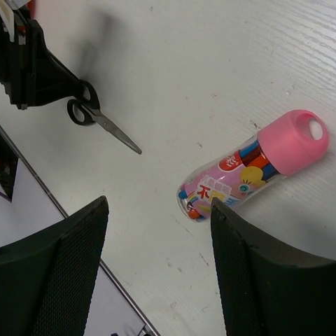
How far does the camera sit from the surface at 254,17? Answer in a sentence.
Relative to the camera, the surface at 254,17 sits at a depth of 23.8 centimetres.
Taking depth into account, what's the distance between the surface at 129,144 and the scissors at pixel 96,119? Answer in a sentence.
Between the surface at 129,144 and the scissors at pixel 96,119, the distance is 6.9 centimetres.
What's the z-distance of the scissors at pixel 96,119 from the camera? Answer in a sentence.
From where the picture was taken, the scissors at pixel 96,119 is about 38.2 centimetres away.
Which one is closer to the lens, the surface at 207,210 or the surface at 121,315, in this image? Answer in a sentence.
Comparing the surface at 207,210 with the surface at 121,315, the nearer to the camera is the surface at 207,210.
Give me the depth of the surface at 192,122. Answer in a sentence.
Measured from the camera, the surface at 192,122 is 29.1 centimetres away.
